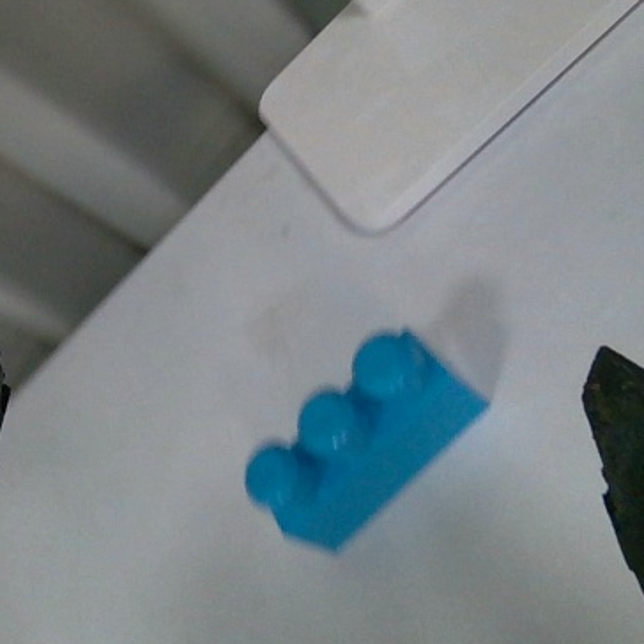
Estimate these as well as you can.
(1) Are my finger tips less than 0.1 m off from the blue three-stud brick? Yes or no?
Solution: No.
